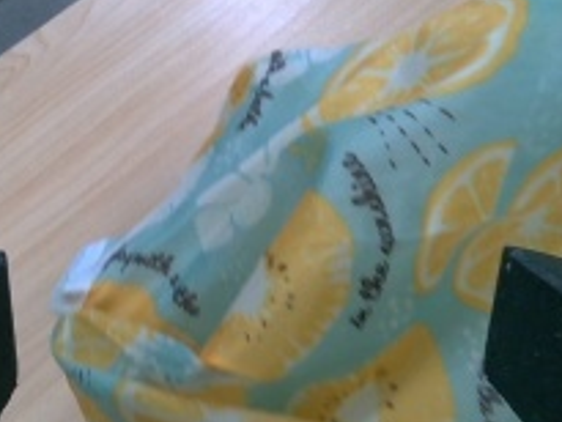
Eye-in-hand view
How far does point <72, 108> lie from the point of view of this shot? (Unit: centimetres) It's about 31.0cm away.
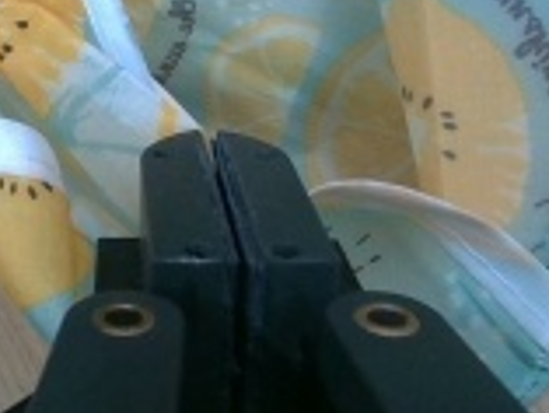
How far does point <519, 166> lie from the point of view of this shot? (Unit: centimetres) It's about 13.3cm away.
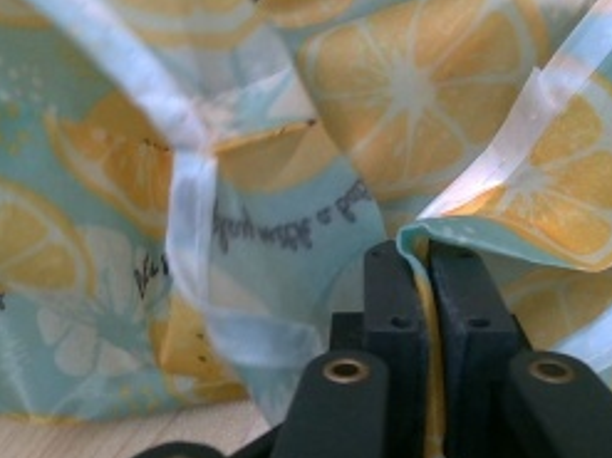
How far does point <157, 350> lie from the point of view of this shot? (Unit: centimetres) It's about 11.8cm away.
